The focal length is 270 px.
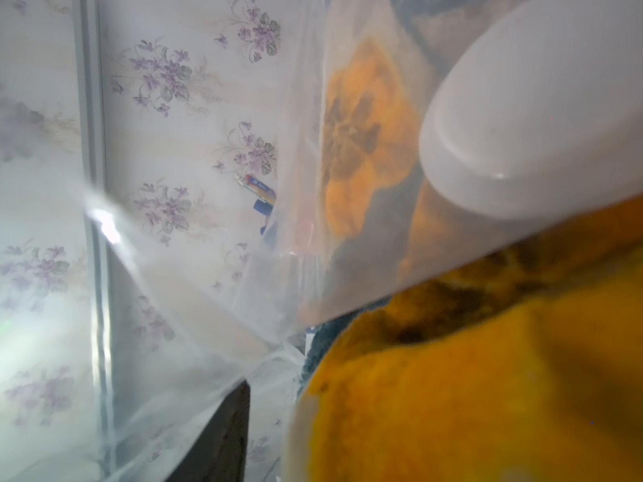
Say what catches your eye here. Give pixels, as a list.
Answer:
- blanket [475, 395]

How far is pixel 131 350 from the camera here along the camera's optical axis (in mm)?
515

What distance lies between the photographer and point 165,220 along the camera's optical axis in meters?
0.502

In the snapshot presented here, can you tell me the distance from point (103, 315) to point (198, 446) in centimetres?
55.4

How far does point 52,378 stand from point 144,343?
6.12 inches

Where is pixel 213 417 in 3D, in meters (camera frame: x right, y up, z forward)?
(-0.030, -0.046, 0.073)

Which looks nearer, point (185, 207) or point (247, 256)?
point (185, 207)

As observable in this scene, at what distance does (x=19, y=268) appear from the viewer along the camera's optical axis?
0.417m

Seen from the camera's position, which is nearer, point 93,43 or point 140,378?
point 93,43

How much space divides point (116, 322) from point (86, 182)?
0.819ft

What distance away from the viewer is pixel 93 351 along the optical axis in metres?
0.473

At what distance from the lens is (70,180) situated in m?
0.428

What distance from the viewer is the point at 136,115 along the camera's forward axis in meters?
0.456

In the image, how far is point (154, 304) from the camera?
0.505 m

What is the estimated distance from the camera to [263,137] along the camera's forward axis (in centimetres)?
55.6

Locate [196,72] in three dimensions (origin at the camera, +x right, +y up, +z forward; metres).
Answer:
(-0.236, 0.295, 0.486)

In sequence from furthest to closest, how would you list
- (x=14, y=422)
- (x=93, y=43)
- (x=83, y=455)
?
(x=83, y=455) → (x=14, y=422) → (x=93, y=43)

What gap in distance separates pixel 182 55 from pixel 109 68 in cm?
12.2
